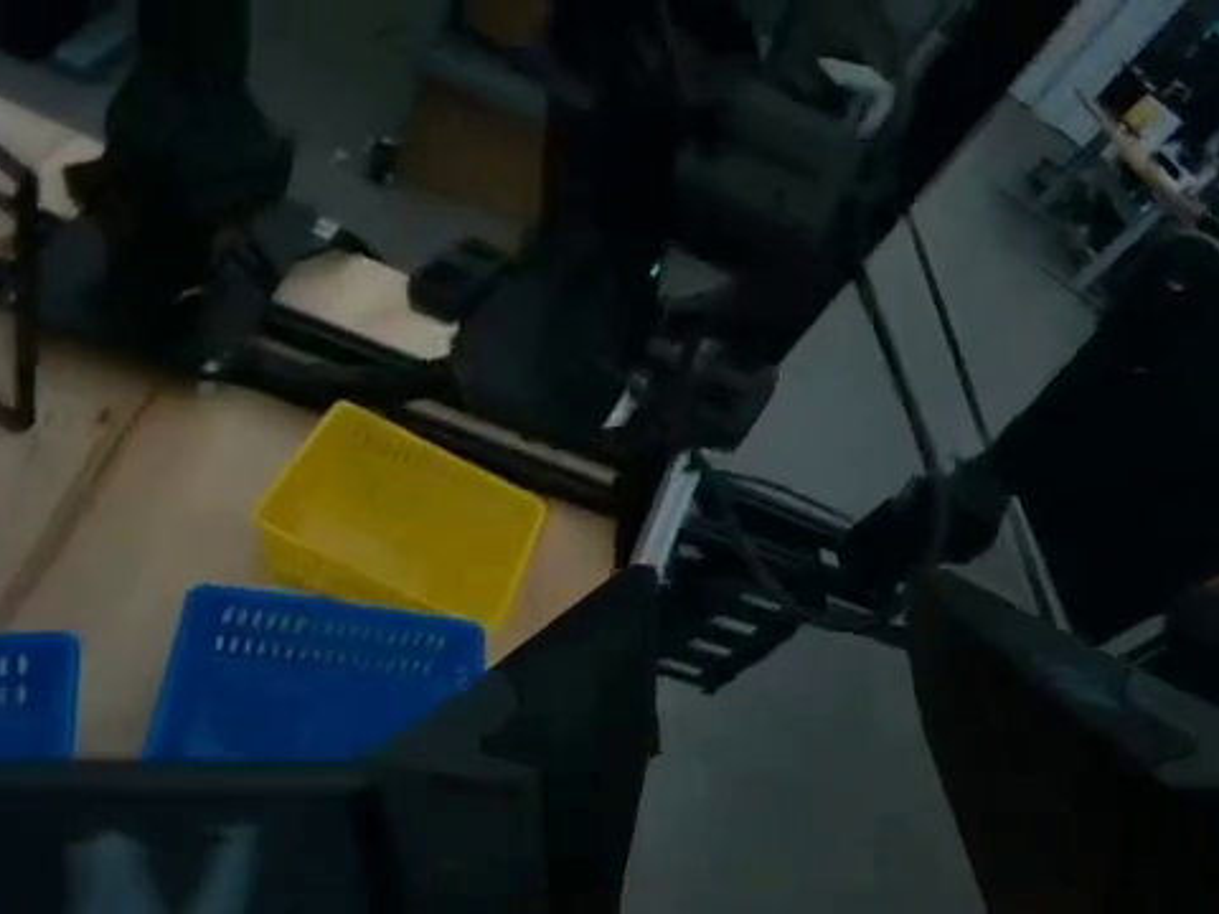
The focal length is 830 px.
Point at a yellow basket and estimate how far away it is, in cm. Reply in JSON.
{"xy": [392, 524], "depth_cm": 55.7}
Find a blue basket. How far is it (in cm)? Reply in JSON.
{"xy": [308, 674], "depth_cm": 46.8}
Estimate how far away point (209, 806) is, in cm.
3.3
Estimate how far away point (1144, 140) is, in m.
4.836
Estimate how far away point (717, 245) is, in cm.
31.8
